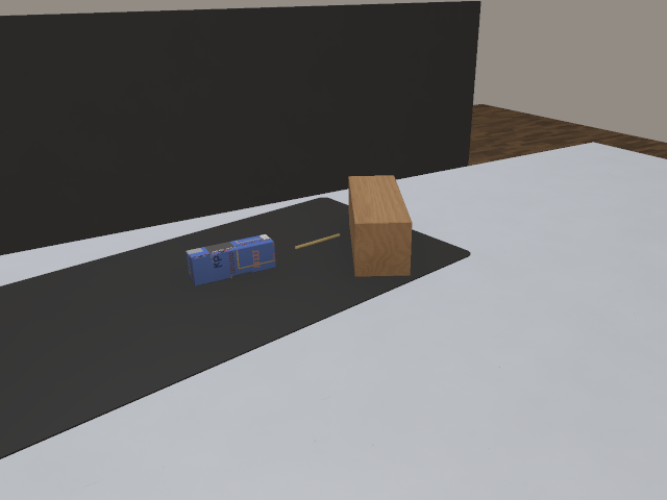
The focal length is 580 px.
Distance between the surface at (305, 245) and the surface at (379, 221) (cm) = 11.8
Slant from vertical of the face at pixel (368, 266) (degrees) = 0
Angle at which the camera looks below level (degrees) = 24
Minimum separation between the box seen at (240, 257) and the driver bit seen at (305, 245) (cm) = 3.8
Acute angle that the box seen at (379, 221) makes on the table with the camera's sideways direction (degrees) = 89
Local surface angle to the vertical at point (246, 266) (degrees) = 0
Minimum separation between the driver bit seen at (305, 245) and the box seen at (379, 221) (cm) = 1.2
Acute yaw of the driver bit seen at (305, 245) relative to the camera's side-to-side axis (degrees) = 36
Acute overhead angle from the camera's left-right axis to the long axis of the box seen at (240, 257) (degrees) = 28
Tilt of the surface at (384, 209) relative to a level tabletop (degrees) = 0
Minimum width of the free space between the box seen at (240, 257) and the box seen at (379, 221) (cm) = 7.9
